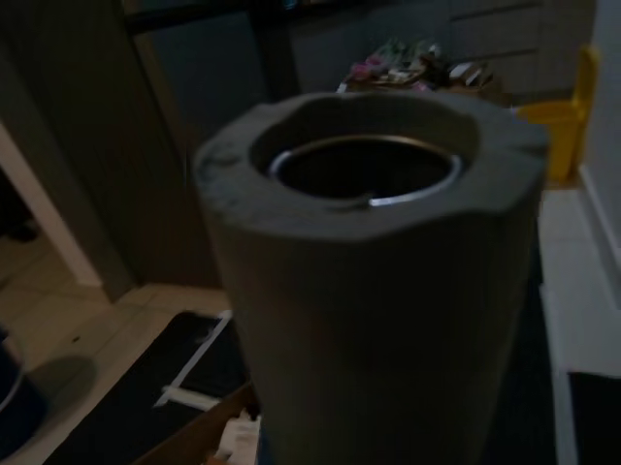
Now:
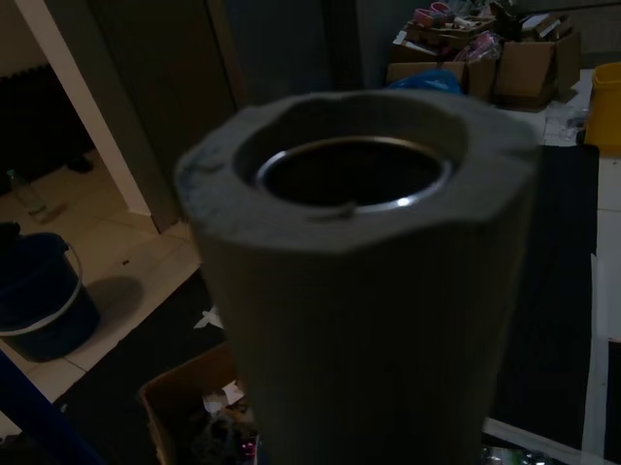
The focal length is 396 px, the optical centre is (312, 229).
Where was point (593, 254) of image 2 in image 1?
[541, 286]
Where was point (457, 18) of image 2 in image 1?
[391, 71]
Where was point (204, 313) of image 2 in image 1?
[164, 388]
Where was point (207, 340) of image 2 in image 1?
[167, 421]
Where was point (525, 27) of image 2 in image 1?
[452, 76]
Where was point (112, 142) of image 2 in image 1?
[55, 214]
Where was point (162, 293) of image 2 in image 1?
[117, 370]
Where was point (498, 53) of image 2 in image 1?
hidden
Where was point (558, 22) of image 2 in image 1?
[480, 70]
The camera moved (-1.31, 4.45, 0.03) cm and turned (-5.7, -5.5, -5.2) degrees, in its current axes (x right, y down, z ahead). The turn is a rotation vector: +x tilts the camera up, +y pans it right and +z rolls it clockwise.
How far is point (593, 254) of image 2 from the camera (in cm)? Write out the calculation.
Same point in image 1: (541, 286)
Lens distortion: small
Without the rotation = (541, 286) rotated by (5.7, 5.5, 5.2) degrees = (587, 272)
Parallax in y = 272 − 254 = 18 px
Pixels from centre = 272 − 229 = 43 px
Depth = (focal length × move down − pixels from centre × move ahead) ÷ parallax = (396 × 4.45 − 43 × 0.03) ÷ 18 = (1762.2 − 1.29) ÷ 18 = 1760.91 ÷ 18 = 97.8 cm
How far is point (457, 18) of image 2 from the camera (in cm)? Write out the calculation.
Same point in image 1: (391, 71)
Lens distortion: small
Without the rotation = (391, 71) rotated by (5.7, 5.5, 5.2) degrees = (453, 29)
Parallax in y = 29 − 18 = 11 px
Pixels from centre = 29 − 229 = -200 px
Depth = (focal length × move down − pixels from centre × move ahead) ÷ parallax = (396 × 4.45 − (-200) × 0.03) ÷ 11 = (1762.2 − (-6)) ÷ 11 = 1768.2 ÷ 11 = 160.7 cm
